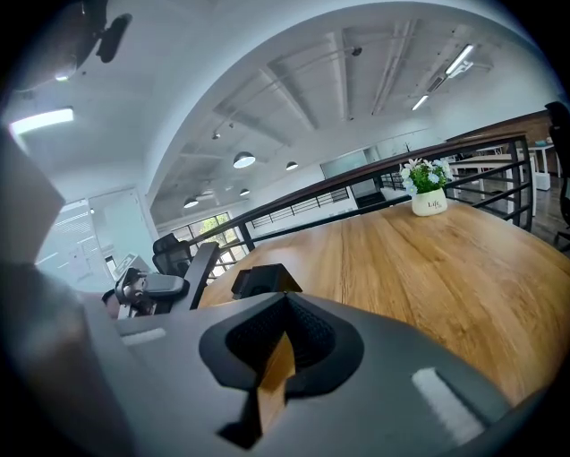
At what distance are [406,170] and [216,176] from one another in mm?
6016

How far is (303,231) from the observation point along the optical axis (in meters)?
0.77

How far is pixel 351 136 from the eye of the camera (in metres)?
4.47

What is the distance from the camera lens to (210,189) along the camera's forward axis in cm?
515.5

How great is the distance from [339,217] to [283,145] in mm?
5386

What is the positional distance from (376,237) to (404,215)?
0.605ft

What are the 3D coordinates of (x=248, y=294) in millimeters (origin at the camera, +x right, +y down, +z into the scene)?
(-64, 115, 218)

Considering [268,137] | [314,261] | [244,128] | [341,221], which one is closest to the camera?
[314,261]

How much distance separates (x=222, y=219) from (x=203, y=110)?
6574 mm

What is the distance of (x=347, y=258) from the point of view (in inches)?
13.21

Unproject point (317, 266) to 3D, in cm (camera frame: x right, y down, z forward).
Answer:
(8.9, 10.6, 36.2)

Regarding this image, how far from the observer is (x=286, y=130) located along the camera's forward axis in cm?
414.2

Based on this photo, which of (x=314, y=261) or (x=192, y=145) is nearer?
(x=314, y=261)

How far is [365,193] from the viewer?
17.966ft

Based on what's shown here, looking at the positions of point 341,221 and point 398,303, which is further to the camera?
point 341,221

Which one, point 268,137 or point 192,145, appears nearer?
point 192,145

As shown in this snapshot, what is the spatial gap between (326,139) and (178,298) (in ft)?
20.58

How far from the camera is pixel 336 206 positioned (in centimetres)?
549.4

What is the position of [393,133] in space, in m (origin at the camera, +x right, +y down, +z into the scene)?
(4.238, -3.720, 3.744)

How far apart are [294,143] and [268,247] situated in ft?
19.30

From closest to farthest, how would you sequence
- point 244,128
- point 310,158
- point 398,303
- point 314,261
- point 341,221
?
point 398,303, point 314,261, point 341,221, point 244,128, point 310,158

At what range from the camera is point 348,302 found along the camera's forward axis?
0.21 meters

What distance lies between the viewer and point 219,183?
5.32 metres
